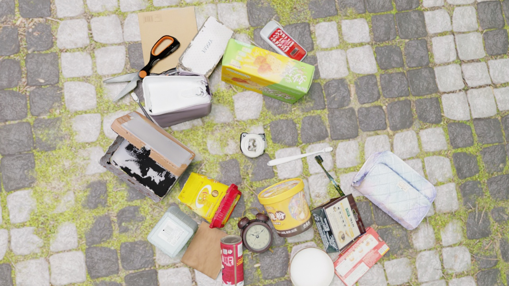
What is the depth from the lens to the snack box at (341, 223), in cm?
92.2
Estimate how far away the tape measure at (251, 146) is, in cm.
94.4
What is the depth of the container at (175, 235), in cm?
86.6
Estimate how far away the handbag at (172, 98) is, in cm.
85.2
